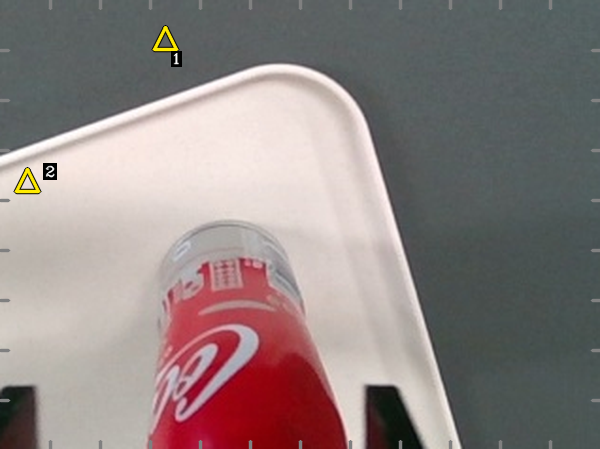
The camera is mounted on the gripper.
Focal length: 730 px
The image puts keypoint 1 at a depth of 9.9 inches.
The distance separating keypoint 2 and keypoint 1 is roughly 2.9 inches.
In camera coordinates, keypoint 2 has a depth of 10.2 inches.
